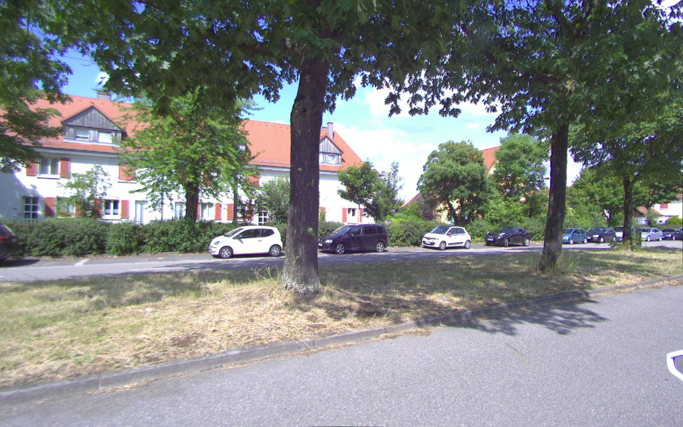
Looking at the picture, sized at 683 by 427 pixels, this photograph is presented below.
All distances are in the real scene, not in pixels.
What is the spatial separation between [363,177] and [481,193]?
39.3 ft

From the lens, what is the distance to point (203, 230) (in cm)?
1829

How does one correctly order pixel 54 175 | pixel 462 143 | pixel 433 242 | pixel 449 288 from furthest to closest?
pixel 462 143 → pixel 54 175 → pixel 433 242 → pixel 449 288

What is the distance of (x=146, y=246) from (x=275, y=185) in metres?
7.72

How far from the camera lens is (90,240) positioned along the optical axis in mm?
15807

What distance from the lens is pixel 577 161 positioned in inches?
808

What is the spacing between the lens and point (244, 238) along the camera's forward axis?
1705 centimetres

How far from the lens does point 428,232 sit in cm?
2440

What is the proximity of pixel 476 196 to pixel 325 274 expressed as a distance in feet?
78.4

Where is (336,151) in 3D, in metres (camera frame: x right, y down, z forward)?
(-0.75, -6.21, 35.21)

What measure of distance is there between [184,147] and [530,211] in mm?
30578

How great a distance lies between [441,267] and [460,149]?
2250 cm

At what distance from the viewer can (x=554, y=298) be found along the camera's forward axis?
6444mm

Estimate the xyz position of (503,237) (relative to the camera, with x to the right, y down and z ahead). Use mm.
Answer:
(12159, 1610, 26785)

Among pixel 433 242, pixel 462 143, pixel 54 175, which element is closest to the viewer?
pixel 433 242

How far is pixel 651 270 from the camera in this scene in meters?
9.93

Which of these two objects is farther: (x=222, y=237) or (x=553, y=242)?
(x=222, y=237)

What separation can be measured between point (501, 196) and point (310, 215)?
30723 millimetres

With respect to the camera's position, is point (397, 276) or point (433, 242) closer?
point (397, 276)

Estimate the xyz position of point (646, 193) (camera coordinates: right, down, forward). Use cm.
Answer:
(4017, -286, 4651)

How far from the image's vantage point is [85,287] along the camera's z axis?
6752 millimetres

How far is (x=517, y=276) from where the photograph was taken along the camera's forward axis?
8.23 m

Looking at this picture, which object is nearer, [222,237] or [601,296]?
[601,296]
